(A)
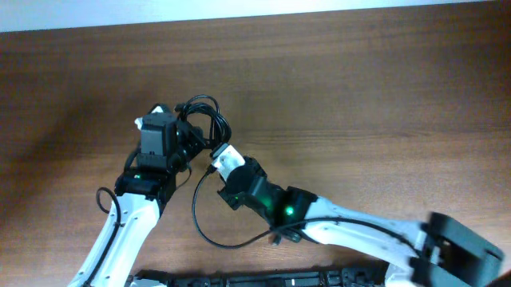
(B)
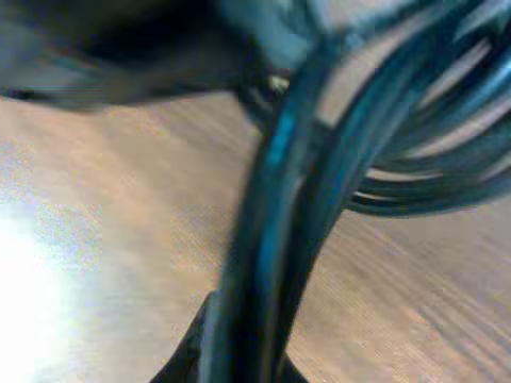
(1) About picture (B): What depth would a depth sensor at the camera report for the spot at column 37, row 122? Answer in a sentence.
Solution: The depth at the spot at column 37, row 122 is 29.6 cm.
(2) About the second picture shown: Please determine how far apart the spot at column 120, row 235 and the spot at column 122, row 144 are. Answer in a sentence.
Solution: The distance of the spot at column 120, row 235 from the spot at column 122, row 144 is about 8.5 cm.
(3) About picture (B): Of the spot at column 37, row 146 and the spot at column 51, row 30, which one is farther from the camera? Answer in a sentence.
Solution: Of the spot at column 51, row 30 and the spot at column 37, row 146, the camera is farther from the spot at column 37, row 146.
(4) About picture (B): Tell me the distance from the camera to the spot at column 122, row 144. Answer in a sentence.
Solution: The camera sees the spot at column 122, row 144 at a depth of 28.9 cm.
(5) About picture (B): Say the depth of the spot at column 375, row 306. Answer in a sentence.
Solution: The camera sees the spot at column 375, row 306 at a depth of 23.2 cm.
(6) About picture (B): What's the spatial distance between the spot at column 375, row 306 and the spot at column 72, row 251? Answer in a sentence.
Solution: The 3D distance between the spot at column 375, row 306 and the spot at column 72, row 251 comes to 21.2 cm.
